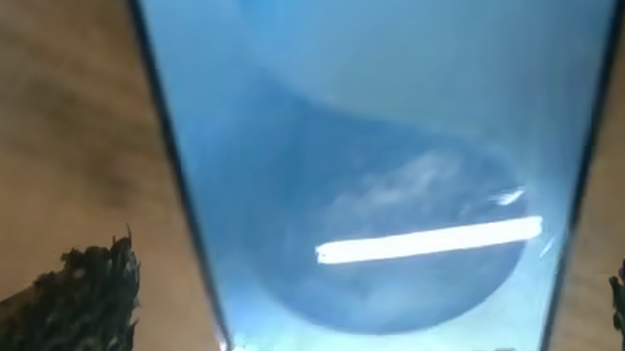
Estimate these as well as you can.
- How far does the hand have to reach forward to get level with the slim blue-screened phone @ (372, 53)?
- 0.9 centimeters.
